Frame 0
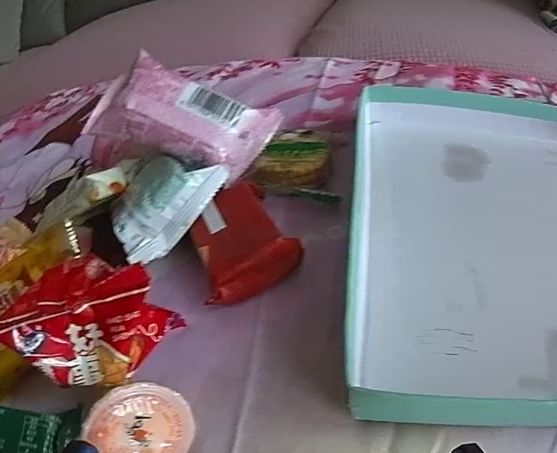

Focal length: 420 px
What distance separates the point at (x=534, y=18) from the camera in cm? 48.9 cm
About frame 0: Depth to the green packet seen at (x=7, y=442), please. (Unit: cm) 14.1 cm
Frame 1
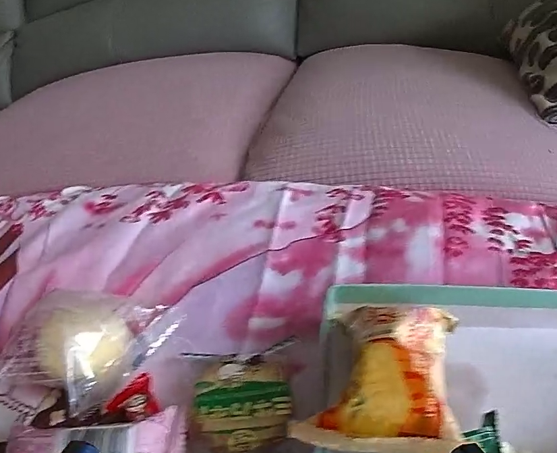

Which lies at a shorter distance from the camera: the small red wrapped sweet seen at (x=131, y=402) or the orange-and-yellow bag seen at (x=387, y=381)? The orange-and-yellow bag
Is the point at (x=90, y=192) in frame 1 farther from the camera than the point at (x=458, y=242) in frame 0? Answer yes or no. Yes
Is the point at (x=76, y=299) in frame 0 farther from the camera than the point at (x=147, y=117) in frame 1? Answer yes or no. No
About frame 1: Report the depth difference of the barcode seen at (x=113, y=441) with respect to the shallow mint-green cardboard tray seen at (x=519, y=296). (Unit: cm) -5.8 cm
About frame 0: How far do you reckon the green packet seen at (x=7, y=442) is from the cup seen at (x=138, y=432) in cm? 7.2 cm
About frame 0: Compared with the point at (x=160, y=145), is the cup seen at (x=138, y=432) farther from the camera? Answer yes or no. No
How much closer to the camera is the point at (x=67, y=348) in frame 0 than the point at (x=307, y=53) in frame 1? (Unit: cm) 73.5 cm
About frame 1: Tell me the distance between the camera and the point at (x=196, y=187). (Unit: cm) 37.0 cm
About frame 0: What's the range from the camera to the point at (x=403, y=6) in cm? 57.2 cm
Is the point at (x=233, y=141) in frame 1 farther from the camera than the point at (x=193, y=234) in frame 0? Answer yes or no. Yes
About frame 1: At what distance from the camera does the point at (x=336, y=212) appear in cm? 32.4 cm
